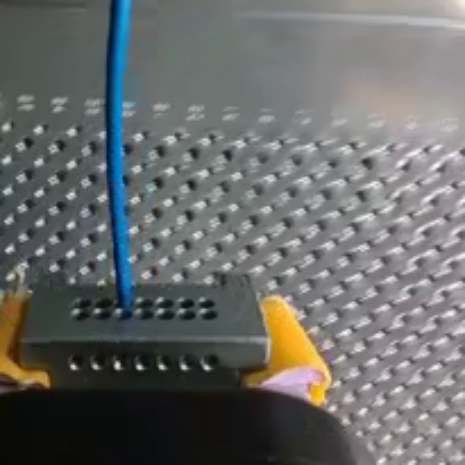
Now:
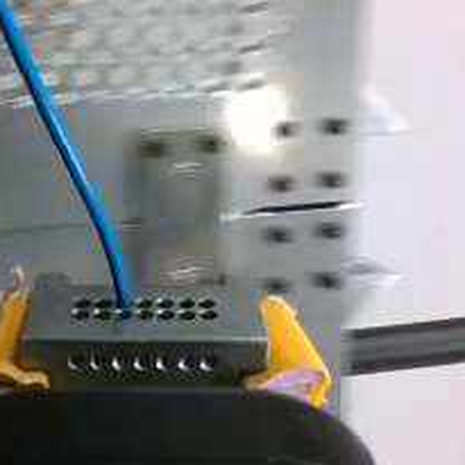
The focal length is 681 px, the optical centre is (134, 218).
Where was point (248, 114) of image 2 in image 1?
out of view
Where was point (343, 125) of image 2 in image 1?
out of view
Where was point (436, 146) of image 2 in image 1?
out of view
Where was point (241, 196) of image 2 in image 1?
out of view
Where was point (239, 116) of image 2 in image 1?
out of view
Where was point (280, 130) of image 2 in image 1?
out of view
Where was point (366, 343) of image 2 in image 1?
out of view
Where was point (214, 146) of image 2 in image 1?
out of view
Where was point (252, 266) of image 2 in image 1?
out of view
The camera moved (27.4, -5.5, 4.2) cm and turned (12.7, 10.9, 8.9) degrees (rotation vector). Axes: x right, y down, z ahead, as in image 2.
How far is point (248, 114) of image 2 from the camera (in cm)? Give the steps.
In image 1: out of view, so can't triangulate
Depth by eye ≈ 37.4 cm
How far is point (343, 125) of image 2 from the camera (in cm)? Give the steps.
In image 1: out of view, so can't triangulate
Depth by eye ≈ 38.2 cm
